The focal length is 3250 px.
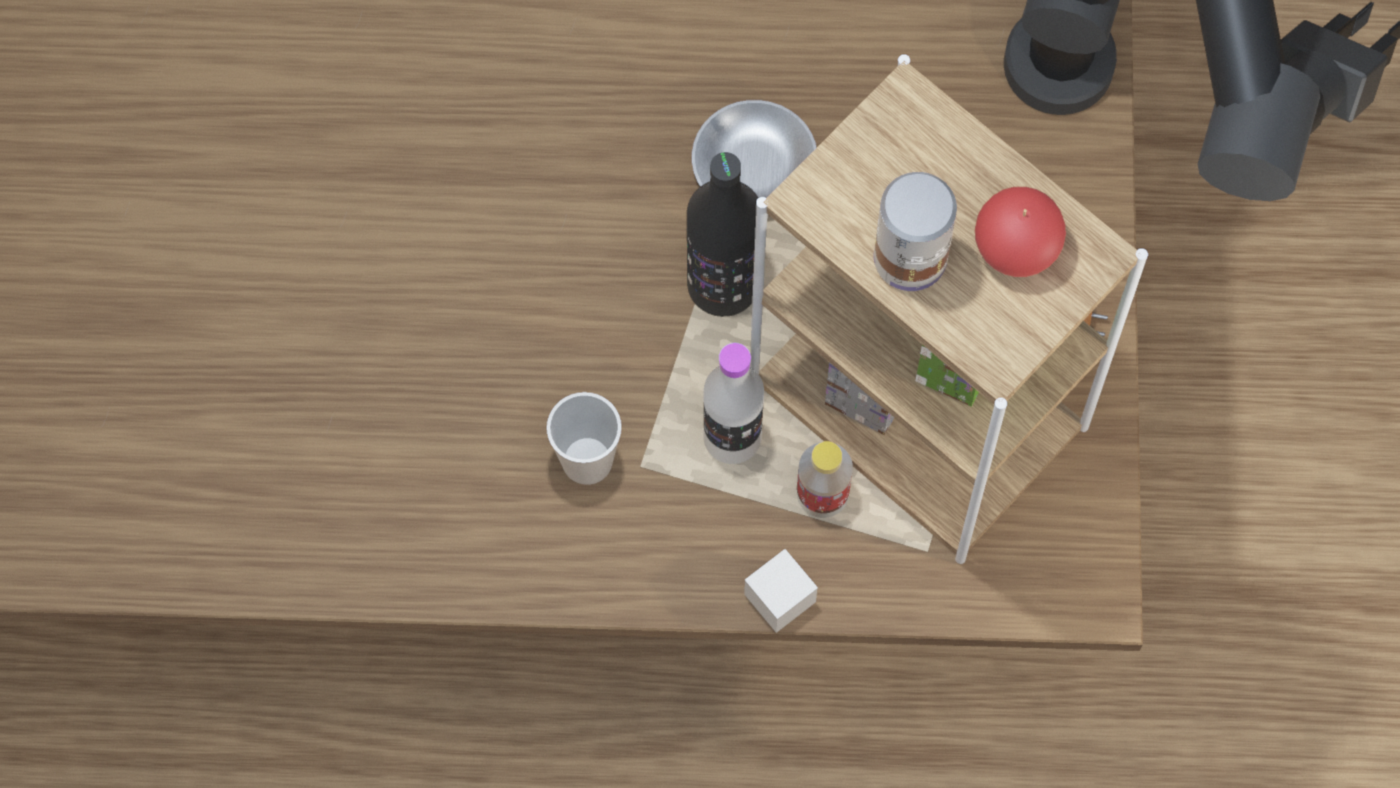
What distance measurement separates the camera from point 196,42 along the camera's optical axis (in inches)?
137.86

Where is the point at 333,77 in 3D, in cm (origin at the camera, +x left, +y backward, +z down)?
(39.3, -348.8, -34.0)

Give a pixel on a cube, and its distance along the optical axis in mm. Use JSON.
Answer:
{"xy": [780, 590], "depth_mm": 3239}

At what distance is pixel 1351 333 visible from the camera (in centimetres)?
405.0

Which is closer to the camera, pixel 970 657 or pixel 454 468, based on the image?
pixel 454 468

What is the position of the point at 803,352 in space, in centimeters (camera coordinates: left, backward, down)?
(-10.7, -336.1, -4.3)

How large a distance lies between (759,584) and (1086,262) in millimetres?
537

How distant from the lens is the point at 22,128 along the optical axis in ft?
11.374

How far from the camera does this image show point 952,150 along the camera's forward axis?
294.5cm

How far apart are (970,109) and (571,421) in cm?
56.4

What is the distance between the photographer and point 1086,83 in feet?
11.310

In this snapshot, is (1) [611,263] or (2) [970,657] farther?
(2) [970,657]

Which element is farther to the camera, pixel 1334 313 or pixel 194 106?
pixel 1334 313

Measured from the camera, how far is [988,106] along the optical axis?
3477 millimetres

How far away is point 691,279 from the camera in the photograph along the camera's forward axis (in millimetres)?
3346

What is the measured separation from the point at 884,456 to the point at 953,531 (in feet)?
0.346

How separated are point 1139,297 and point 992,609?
0.888m

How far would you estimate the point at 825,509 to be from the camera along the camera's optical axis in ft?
10.795

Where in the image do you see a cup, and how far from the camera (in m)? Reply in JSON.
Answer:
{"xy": [584, 436], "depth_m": 3.339}
